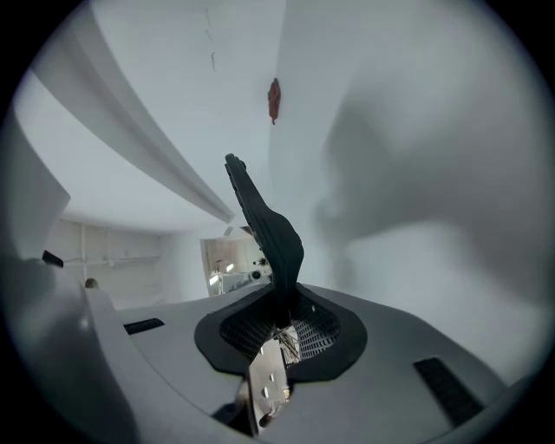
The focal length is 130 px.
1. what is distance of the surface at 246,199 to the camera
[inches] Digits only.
3.8
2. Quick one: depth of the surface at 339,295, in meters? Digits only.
0.077
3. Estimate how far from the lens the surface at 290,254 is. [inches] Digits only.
3.6
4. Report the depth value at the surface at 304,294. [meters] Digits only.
0.081
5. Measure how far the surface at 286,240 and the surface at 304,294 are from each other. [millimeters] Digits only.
39
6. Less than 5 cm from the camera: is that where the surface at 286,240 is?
No.
